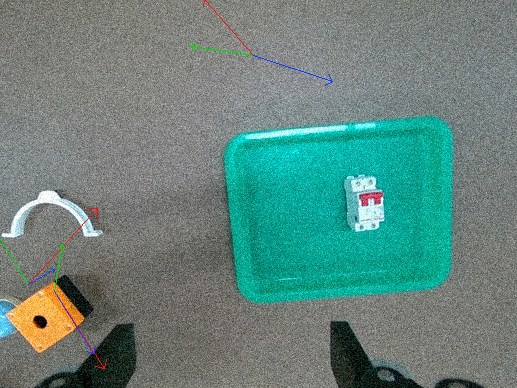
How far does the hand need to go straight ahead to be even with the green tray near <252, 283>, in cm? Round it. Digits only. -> 36
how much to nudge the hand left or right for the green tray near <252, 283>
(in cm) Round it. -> 1 to the right
